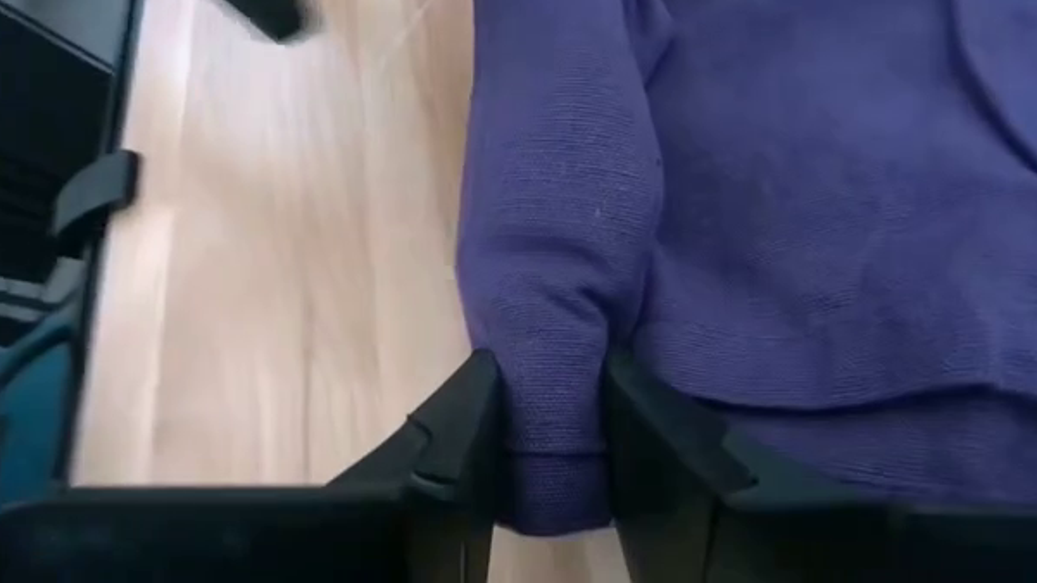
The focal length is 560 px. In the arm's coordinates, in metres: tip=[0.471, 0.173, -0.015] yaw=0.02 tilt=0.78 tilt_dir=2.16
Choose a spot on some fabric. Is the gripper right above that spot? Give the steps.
Fabric: pixel (758, 194)
Spot straight below the gripper: (554, 370)
Error right in the image ≈ 0.039 m
Error up in the image ≈ 0.038 m
Image right, in the arm's axes = (cos(yaw), sin(yaw)) = (cos(0.02), sin(0.02)) = (1.000, 0.020)
Image up, in the arm's axes = (-sin(yaw), cos(yaw)) = (-0.020, 1.000)
Move = error right * image right + error up * image up = 0.039 * (1.000, 0.020) + 0.038 * (-0.020, 1.000) = (0.038, 0.039) m
Goal = tip + move = (0.471, 0.173) + (0.038, 0.039) = (0.509, 0.212) m
Distance to move = sqrt(0.038^2 + 0.039^2) = 0.054 m
Lined up (within 0.02 m)? 0.054 >= 0.02, so no
